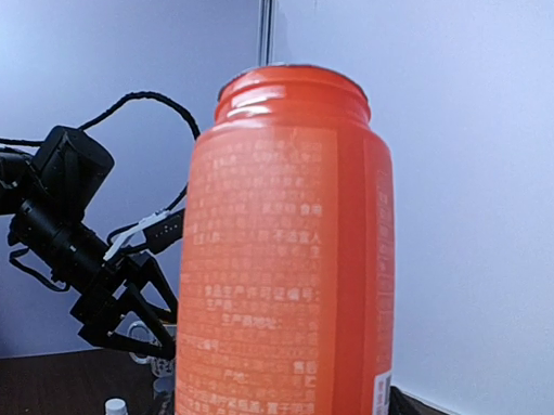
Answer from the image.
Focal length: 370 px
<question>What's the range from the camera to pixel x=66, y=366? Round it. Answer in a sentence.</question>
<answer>The camera's distance to pixel x=66, y=366 comes out to 60cm.</answer>
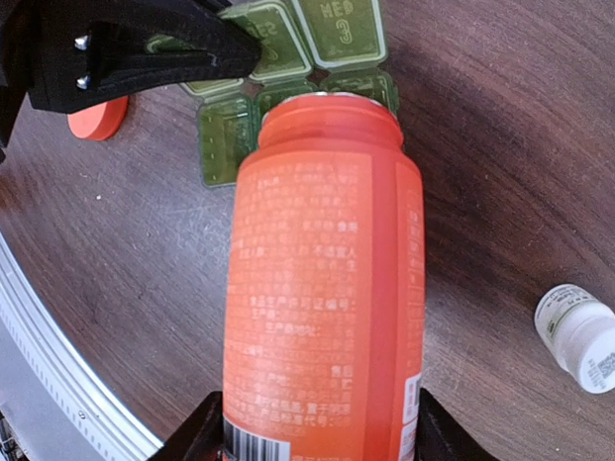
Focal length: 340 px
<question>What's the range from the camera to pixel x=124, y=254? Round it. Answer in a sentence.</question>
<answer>The camera's distance to pixel x=124, y=254 comes out to 20cm.</answer>
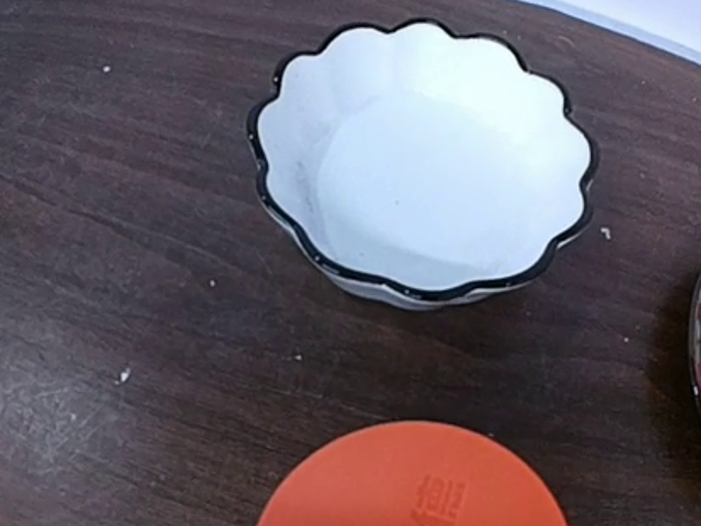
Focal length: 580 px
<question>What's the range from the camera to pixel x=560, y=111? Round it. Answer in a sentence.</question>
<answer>The camera's distance to pixel x=560, y=111 comes out to 24cm.</answer>
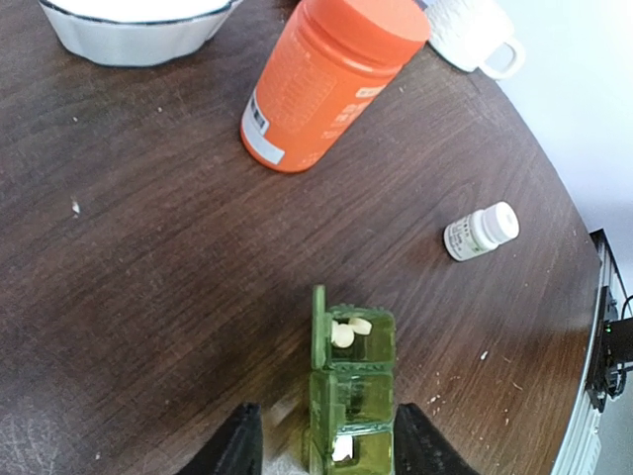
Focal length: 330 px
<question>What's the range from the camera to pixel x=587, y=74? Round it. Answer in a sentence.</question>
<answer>The camera's distance to pixel x=587, y=74 comes out to 35cm.</answer>
